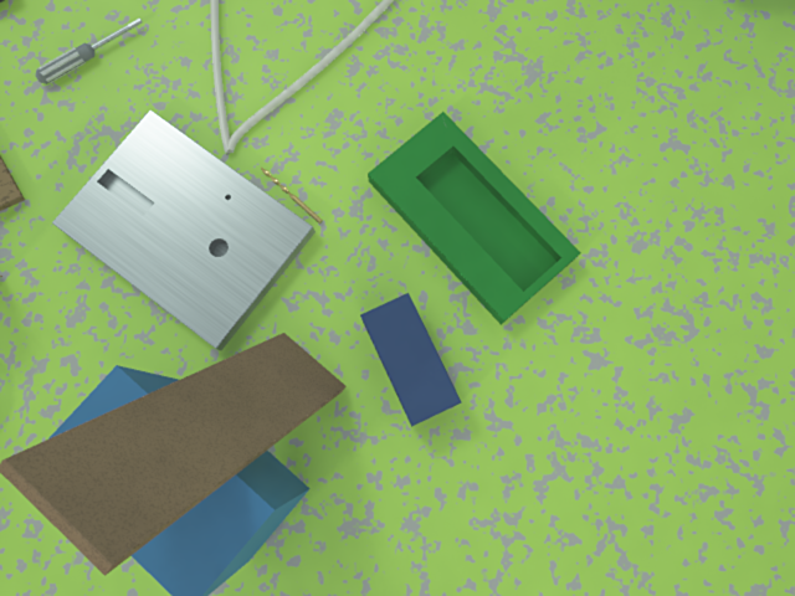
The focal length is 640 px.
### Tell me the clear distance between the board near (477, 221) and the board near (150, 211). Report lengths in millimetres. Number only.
50

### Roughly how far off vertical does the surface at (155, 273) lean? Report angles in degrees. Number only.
90

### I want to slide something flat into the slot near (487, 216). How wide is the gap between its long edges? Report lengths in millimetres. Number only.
34

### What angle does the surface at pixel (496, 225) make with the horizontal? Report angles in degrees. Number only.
0

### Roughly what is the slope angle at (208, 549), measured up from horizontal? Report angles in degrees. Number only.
0

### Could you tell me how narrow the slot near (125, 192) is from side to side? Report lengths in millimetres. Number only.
12

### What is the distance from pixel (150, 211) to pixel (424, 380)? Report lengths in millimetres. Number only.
212

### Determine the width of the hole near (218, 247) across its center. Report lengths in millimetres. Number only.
13

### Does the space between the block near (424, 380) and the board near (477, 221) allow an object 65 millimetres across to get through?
nope

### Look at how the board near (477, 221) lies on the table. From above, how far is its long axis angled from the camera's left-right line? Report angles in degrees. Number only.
49

